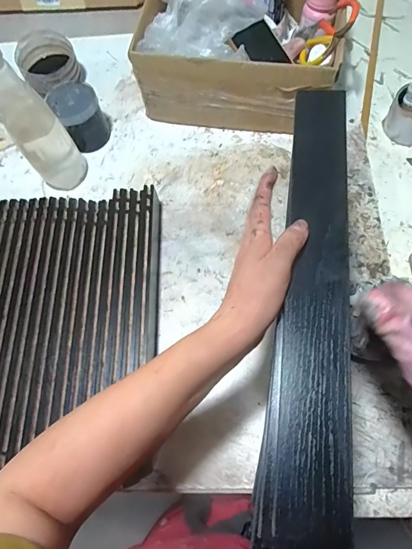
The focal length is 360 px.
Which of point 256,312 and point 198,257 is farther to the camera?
point 198,257

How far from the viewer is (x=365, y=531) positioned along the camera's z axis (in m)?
1.08

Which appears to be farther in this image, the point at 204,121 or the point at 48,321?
the point at 204,121

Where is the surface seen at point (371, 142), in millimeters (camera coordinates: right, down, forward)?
(289, -229, 622)

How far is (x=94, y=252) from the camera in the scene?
20.19 inches

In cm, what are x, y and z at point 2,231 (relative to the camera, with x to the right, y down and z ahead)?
(-29.5, -6.1, 54.2)

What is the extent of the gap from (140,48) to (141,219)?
0.27m

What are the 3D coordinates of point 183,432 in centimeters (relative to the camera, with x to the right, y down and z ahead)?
(-2.8, 20.1, 44.7)

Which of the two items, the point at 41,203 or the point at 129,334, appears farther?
the point at 41,203

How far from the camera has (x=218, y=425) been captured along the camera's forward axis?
447mm

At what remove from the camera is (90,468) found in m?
0.26

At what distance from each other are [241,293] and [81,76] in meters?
0.65

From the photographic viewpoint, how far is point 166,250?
1.822ft

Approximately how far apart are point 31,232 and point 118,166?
0.623ft

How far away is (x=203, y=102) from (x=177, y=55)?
85mm

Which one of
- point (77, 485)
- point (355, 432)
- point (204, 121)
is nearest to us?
point (77, 485)

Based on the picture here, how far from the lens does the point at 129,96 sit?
701mm

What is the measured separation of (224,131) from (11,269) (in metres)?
0.41

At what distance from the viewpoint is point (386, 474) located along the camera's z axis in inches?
15.80

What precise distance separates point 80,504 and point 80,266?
312 millimetres

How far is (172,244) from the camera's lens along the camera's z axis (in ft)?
1.83

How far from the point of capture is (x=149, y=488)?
1.394 feet

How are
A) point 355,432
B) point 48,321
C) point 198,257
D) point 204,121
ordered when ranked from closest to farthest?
point 355,432 < point 48,321 < point 198,257 < point 204,121
